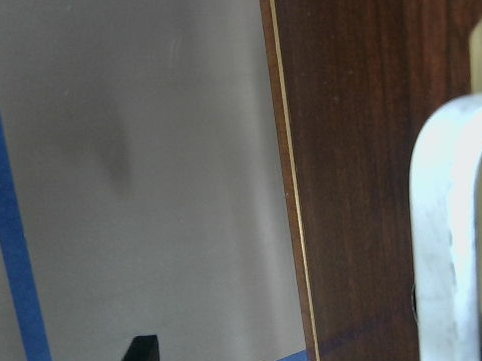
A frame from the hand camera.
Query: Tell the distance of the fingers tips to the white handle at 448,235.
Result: around 7.2 cm
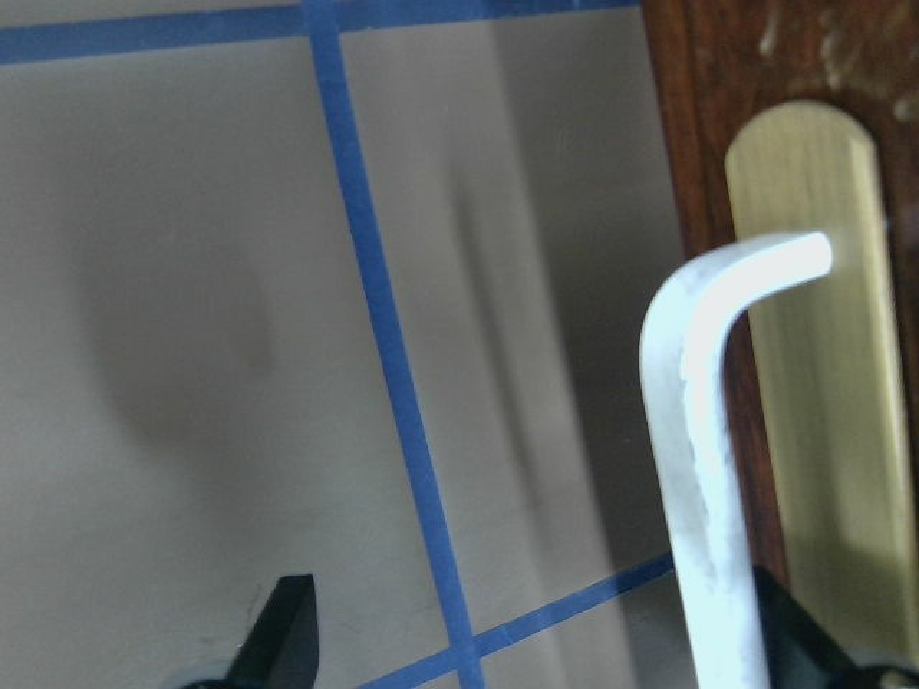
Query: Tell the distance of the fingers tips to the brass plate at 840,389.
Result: around 8.5 cm
